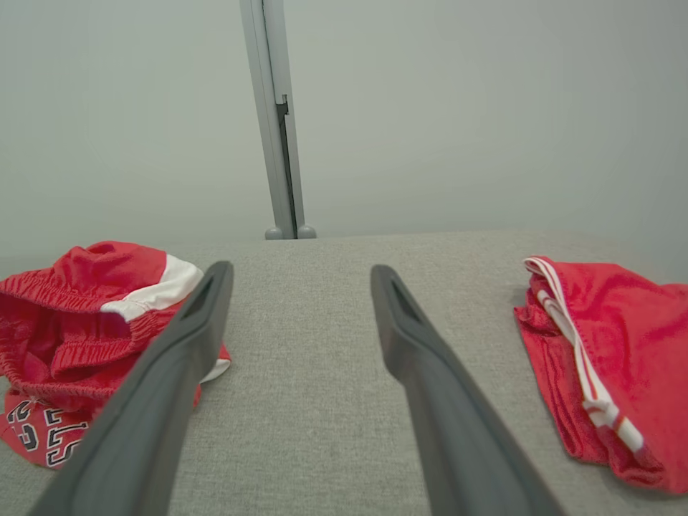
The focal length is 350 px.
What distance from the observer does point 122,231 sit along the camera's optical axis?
2.386 feet

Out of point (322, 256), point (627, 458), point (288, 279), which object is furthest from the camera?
point (322, 256)

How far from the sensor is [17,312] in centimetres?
20.5

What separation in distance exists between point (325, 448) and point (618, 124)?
69.2 cm

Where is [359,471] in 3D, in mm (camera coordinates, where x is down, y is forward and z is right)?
(116, 191, 8)

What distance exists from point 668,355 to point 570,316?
5.5 centimetres

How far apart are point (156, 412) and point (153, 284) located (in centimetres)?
19.0

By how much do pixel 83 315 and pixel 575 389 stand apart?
303 mm

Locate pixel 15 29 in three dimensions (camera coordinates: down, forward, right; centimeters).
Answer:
(-40.3, 52.3, -57.5)

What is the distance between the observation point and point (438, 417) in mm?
66

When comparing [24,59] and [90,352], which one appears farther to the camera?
[24,59]

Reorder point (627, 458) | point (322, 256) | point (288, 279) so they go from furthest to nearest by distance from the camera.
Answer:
point (322, 256) > point (288, 279) > point (627, 458)

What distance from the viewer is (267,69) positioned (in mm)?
573

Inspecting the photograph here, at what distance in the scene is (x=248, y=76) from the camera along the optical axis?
57.2cm

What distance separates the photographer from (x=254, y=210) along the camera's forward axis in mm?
700

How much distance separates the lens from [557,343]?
0.251m

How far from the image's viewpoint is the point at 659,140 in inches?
24.03

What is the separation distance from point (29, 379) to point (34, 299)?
0.051 meters

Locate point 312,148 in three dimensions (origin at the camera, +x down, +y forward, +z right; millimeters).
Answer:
(-202, 638, -58)

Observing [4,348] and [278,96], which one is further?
[278,96]

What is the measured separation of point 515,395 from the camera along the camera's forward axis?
231 mm

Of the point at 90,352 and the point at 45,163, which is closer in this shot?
the point at 90,352

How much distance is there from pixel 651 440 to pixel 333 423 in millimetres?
160
